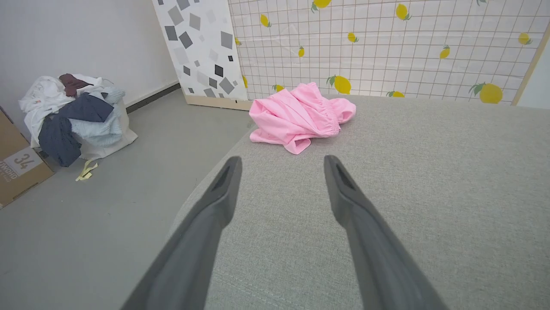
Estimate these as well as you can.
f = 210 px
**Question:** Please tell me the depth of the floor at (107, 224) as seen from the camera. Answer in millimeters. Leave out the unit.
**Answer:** 795

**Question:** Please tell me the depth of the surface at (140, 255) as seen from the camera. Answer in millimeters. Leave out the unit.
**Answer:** 676

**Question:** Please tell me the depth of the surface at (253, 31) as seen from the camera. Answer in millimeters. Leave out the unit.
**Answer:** 1069

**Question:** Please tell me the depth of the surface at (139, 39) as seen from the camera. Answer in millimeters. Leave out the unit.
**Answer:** 1576

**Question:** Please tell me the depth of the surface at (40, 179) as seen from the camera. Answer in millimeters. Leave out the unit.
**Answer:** 1056

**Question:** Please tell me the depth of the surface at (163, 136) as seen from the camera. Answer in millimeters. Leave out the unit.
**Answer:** 1293

